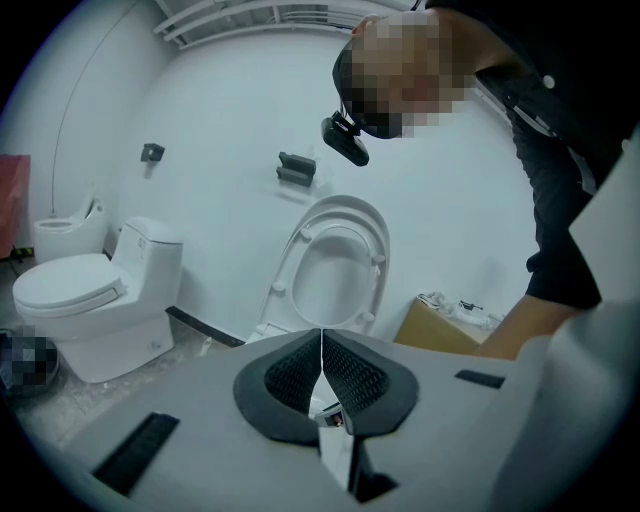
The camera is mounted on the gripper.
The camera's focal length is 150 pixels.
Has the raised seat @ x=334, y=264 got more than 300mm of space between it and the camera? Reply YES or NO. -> YES
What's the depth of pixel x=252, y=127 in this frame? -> ~65.3cm
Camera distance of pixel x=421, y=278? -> ~75.7cm
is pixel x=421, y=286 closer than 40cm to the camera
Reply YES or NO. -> NO
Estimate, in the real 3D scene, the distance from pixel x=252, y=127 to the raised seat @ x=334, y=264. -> ~87.4cm
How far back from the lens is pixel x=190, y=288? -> ~76.9cm
